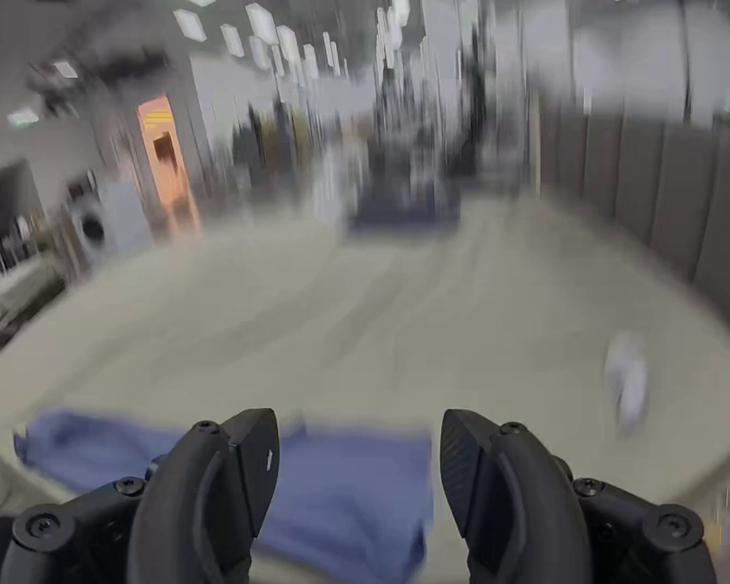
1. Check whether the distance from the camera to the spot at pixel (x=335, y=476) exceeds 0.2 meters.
Yes.
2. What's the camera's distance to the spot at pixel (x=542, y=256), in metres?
About 0.703 meters.
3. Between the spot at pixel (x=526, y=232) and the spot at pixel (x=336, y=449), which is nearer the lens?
The spot at pixel (x=336, y=449).
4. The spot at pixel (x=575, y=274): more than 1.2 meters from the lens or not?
No.
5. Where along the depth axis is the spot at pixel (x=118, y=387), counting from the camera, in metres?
About 0.429 meters.
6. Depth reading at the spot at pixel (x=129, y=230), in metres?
About 2.491 meters.
